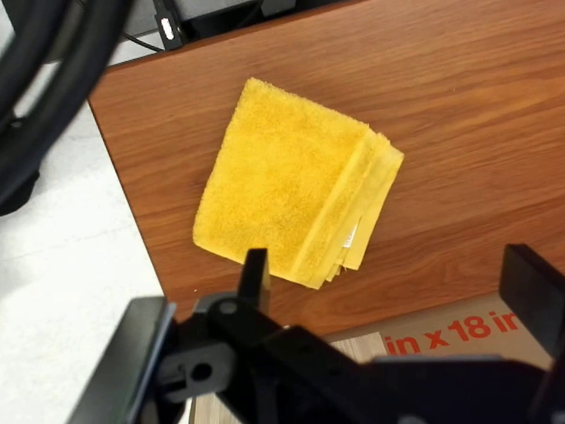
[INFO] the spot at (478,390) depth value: 8.5 centimetres.
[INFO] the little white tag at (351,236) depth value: 43.1 centimetres.
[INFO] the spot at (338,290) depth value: 47.5 centimetres.
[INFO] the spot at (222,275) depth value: 47.8 centimetres.
